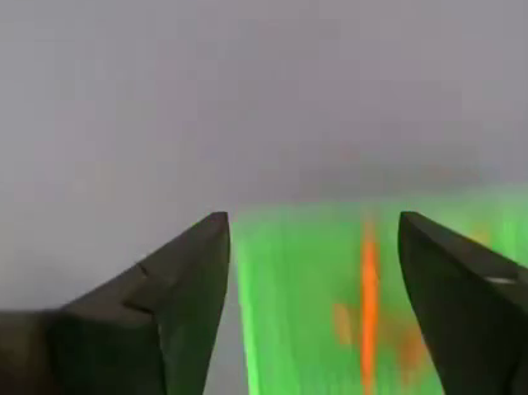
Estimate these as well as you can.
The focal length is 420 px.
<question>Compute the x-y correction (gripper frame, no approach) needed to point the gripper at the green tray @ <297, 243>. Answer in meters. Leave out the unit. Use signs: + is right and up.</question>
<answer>(0.001, -0.068)</answer>
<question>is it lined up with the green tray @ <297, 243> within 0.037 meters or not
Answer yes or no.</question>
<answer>No</answer>
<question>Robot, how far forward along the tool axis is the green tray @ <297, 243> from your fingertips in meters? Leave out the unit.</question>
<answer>0.109</answer>
